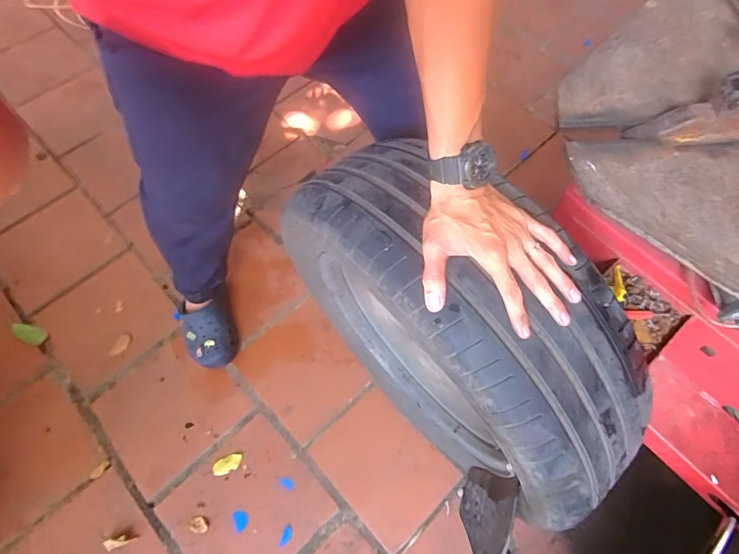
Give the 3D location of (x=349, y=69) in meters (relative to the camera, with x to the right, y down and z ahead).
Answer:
(-0.029, -0.331, 0.698)

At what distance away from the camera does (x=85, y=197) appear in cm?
148.1

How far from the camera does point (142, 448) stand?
3.599 feet

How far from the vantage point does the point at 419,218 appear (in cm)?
49.9

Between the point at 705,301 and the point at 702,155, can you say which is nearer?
the point at 702,155

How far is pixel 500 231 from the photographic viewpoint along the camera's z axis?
1.448ft

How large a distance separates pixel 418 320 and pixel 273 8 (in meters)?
0.306

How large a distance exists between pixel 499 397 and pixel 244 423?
82.1cm

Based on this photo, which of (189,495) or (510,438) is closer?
(510,438)

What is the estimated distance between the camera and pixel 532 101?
1565mm

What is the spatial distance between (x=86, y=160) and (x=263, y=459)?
140.9 centimetres

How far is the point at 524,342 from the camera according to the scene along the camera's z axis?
44.3 cm

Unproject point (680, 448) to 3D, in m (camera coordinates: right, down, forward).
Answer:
(0.535, 0.296, 0.680)

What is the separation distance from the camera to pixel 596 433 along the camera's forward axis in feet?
1.559

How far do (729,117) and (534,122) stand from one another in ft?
3.760

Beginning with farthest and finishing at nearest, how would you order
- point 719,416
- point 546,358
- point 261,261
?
1. point 261,261
2. point 719,416
3. point 546,358

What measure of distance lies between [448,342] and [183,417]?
0.902 meters

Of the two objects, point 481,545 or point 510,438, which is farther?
point 481,545

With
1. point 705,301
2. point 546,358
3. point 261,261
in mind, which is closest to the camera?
point 546,358

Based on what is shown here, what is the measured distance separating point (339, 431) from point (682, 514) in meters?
0.766

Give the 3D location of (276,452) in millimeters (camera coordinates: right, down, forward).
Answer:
(-214, 416, 1054)

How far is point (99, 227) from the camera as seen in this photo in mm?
1437

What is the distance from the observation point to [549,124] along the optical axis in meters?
1.501
